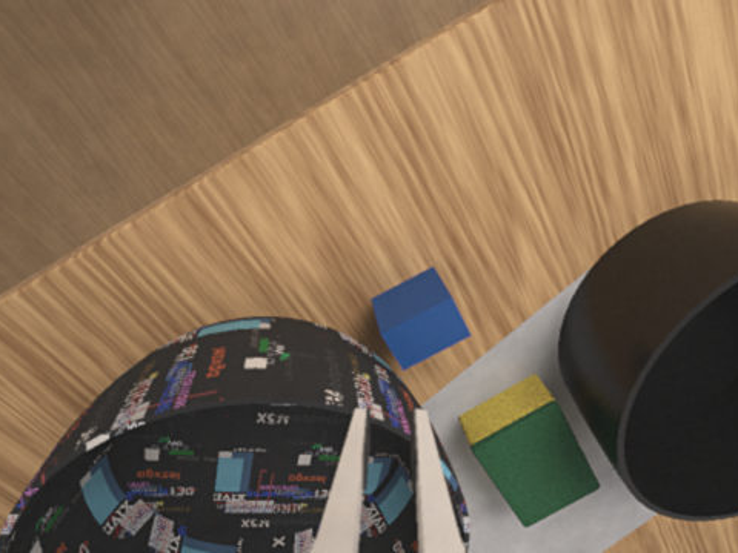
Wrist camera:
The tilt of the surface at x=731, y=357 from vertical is 90°.
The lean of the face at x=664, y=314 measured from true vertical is 2°.
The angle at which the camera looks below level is 64°.
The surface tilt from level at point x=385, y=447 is 0°.
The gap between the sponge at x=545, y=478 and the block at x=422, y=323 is 9.0cm.
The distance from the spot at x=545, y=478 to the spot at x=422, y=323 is 17.7cm.
